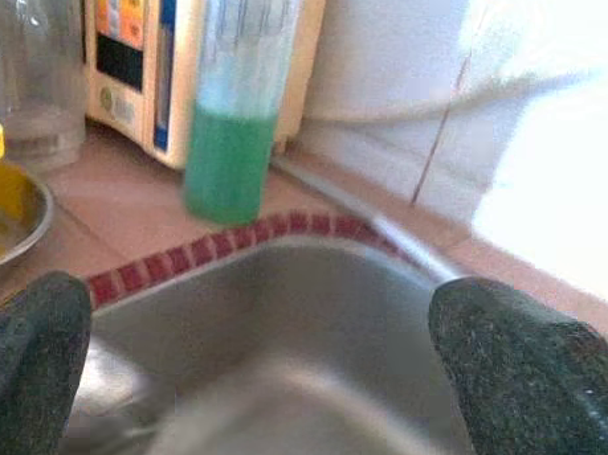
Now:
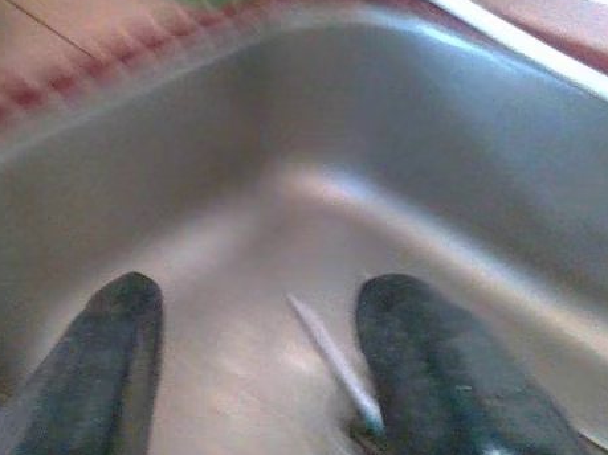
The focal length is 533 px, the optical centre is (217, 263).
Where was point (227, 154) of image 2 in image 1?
[225, 344]
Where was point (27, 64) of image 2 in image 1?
[79, 269]
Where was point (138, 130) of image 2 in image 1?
[158, 325]
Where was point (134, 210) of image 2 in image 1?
[142, 390]
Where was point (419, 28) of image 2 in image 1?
[388, 265]
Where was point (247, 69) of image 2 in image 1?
[249, 280]
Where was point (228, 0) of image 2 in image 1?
[240, 227]
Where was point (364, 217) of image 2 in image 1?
[339, 409]
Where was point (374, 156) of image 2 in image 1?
[349, 358]
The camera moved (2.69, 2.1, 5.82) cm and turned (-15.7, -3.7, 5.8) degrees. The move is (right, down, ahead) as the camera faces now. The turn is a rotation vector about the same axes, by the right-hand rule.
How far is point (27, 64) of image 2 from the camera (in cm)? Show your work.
In image 1: (79, 269)
Lens distortion: small
Corrected for the turn = (79, 269) rotated by (15.7, 3.7, -5.8) degrees = (105, 134)
Shift in x = 105 - 27 = 78 px
Pixels from centre = 105 - 217 = -112 px
Depth = (focal length · move right - pixels from centre · move ahead) / shift = (533 · 2.69 - (-112) · 5.82) / 78 = (1433.77 - (-651.84)) / 78 = 2085.61 / 78 = 26.7 cm
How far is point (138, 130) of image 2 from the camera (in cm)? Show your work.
In image 1: (158, 325)
Lens distortion: small
Corrected for the turn = (158, 325) rotated by (15.7, 3.7, -5.8) degrees = (192, 182)
Shift in x = 192 - 138 = 54 px
Pixels from centre = 192 - 217 = -25 px
Depth = (focal length · move right - pixels from centre · move ahead) / shift = (533 · 2.69 - (-25) · 5.82) / 54 = (1433.77 - (-145.5)) / 54 = 1579.27 / 54 = 29.2 cm
